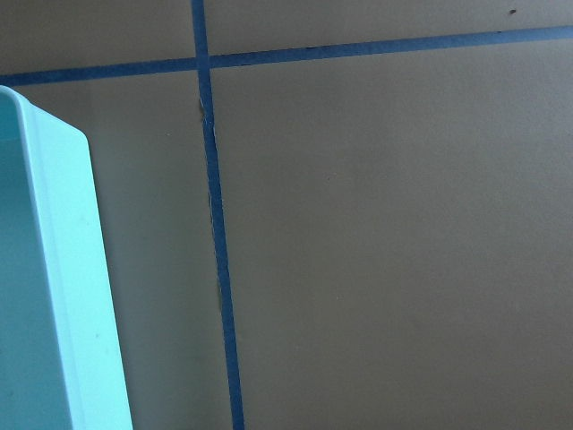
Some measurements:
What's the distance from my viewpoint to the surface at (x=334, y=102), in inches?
13.5
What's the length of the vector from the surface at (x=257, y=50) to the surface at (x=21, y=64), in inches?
7.6
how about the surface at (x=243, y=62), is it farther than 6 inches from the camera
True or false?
True
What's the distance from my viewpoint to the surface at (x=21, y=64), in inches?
13.2
